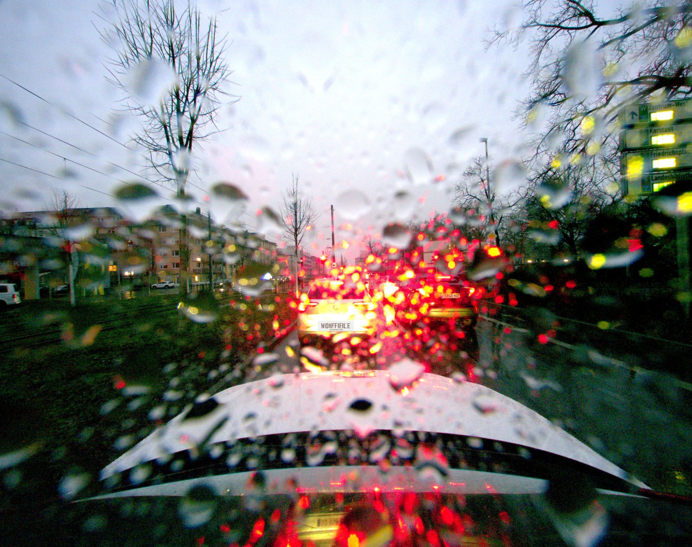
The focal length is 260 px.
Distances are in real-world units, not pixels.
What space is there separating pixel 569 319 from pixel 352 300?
6.98 meters

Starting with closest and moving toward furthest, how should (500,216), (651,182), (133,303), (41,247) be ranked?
1. (651,182)
2. (500,216)
3. (133,303)
4. (41,247)

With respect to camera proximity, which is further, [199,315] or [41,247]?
[41,247]

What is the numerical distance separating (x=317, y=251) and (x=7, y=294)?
2612cm

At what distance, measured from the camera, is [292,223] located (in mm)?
14812

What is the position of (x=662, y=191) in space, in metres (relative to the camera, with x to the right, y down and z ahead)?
(7.53, -1.92, 6.25)

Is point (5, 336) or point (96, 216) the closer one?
point (5, 336)

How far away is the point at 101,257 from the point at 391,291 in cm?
4189

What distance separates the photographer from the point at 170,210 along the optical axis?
4.93 meters

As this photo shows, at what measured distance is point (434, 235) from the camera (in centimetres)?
676

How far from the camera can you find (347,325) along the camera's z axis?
201 inches

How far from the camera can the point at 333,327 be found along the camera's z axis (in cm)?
516

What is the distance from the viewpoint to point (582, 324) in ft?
23.8

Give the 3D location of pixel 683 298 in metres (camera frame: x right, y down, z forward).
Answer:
(10.16, 0.81, 7.91)

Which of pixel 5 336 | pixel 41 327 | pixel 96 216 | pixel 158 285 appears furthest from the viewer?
pixel 96 216

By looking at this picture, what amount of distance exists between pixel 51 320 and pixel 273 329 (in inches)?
413

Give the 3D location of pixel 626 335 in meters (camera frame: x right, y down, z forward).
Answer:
(6.53, 1.49, 6.14)

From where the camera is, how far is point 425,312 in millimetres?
6738

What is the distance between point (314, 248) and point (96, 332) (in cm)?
2488

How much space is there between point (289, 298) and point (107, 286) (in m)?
36.1

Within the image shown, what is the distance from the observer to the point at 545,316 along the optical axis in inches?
341

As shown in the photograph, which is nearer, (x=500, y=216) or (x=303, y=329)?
(x=303, y=329)

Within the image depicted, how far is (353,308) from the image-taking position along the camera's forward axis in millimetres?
5267
